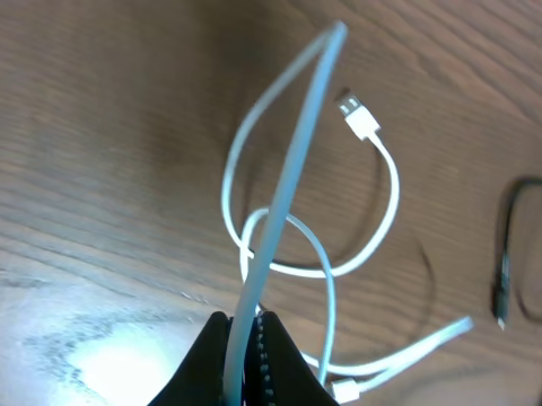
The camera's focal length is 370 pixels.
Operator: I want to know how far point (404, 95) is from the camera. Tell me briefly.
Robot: Roughly 24.3 centimetres.
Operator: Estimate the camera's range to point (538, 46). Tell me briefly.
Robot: 27.8 centimetres or so.
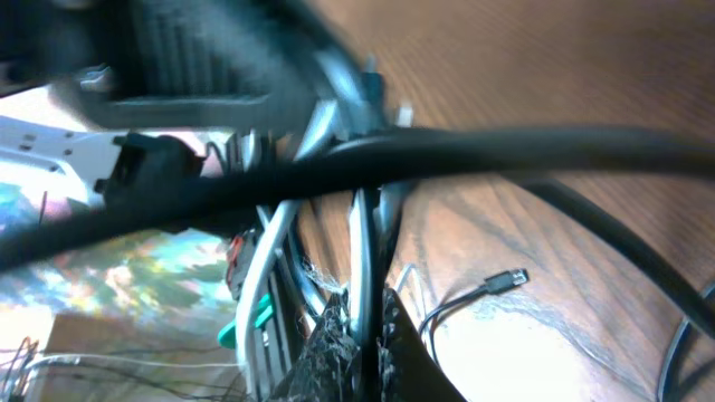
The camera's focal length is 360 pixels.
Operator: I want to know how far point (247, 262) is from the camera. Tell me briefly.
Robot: Roughly 38.7 centimetres.
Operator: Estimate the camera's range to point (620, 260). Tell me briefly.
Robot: 18.3 centimetres or so.
